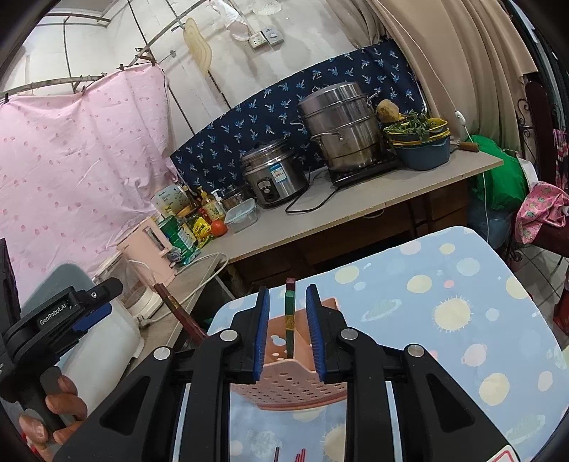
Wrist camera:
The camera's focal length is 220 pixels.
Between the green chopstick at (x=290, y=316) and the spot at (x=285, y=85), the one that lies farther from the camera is the spot at (x=285, y=85).
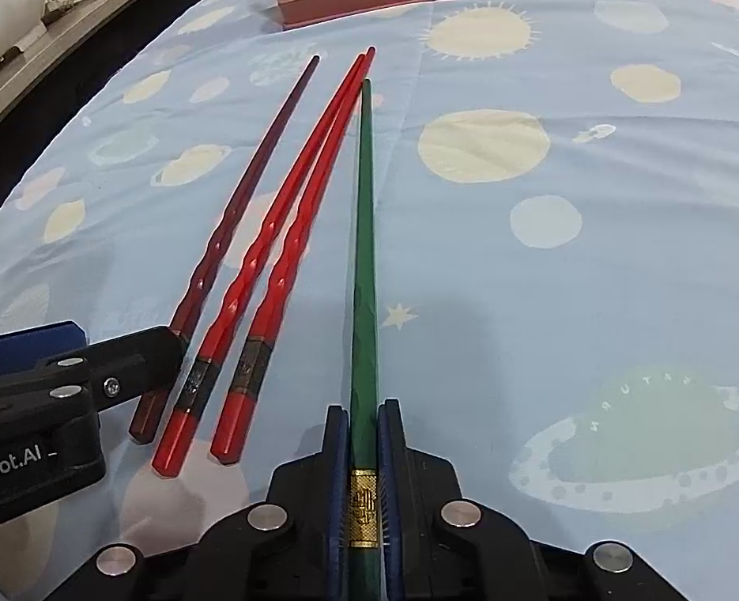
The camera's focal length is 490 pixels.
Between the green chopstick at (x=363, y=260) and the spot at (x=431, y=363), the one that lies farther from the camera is the green chopstick at (x=363, y=260).
